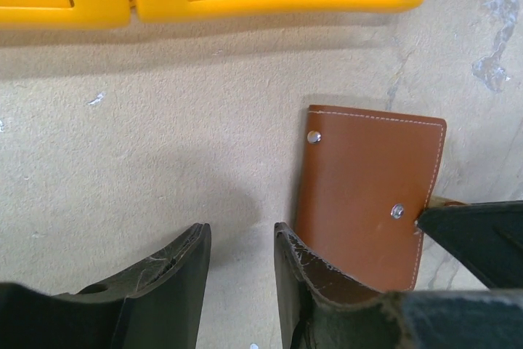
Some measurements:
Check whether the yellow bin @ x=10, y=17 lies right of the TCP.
No
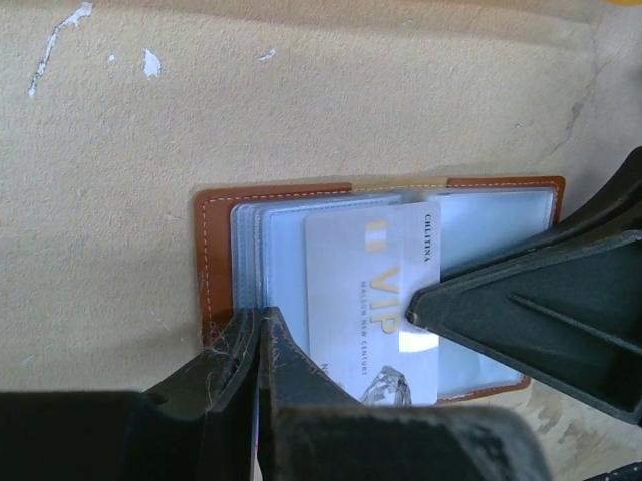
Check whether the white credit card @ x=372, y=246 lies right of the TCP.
Yes
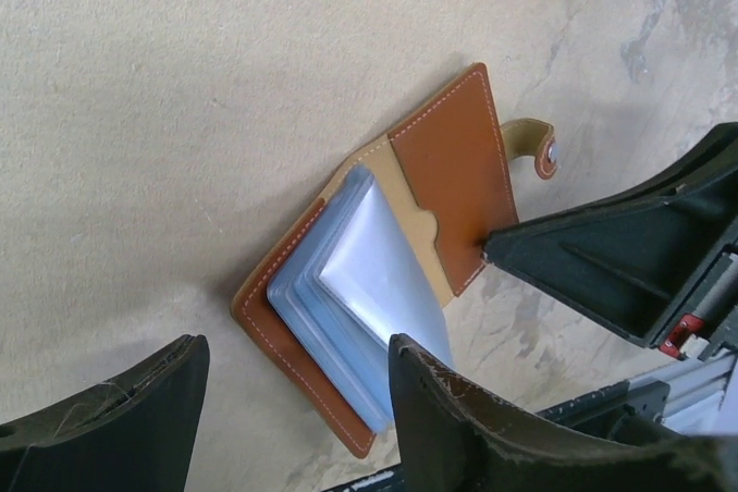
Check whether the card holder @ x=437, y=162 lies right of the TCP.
Yes
